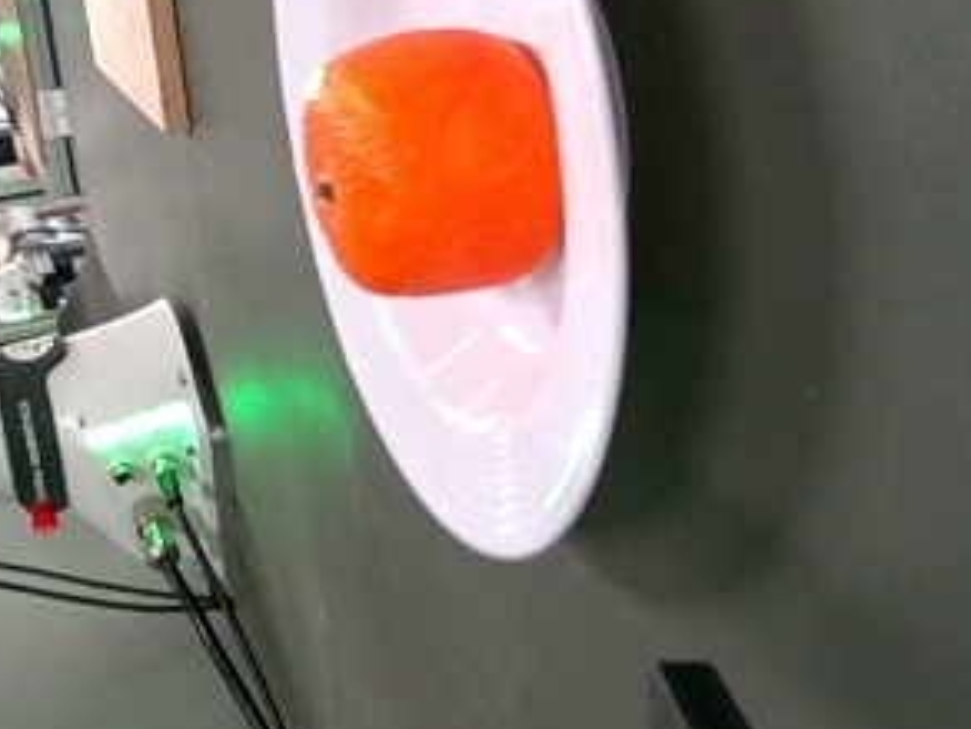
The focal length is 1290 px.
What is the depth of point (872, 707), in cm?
23.6
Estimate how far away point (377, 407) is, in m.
0.39
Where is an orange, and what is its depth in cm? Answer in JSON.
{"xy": [433, 178], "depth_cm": 29.1}
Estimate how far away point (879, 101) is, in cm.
20.8
